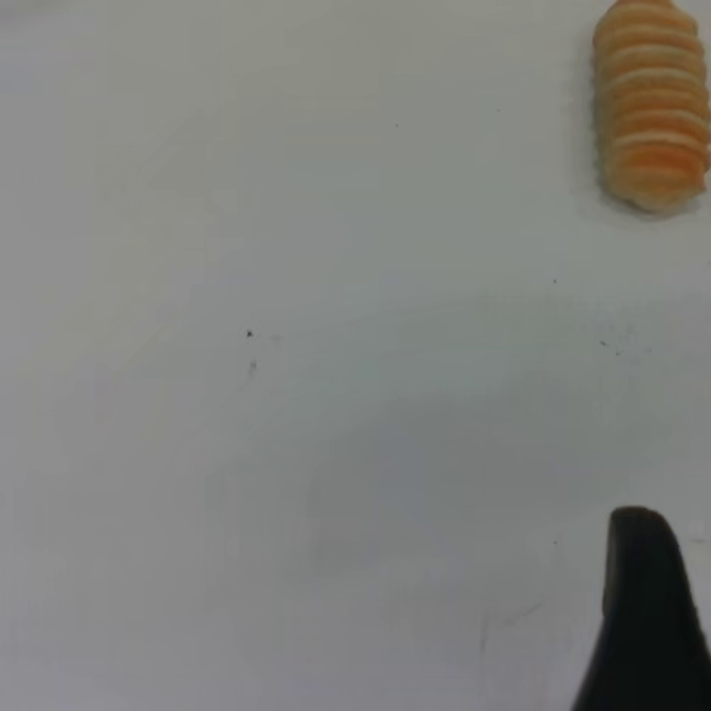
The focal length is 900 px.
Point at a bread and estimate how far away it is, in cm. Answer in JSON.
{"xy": [653, 114], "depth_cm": 49.6}
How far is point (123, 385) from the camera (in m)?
0.484
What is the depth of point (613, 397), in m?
0.464
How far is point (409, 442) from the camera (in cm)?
46.0
